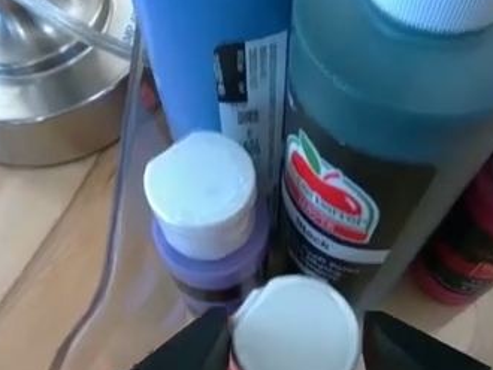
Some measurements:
If I tell you to grab whichever is farther left in the image, which do you take, the orange bottle near 287,363 or the purple bottle near 206,226? Return JSON.
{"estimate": "the purple bottle"}
To line the purple bottle near 206,226 up horizontally with the orange bottle near 287,363 in the image, which way should it not slide, left or right? Return JSON.
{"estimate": "left"}
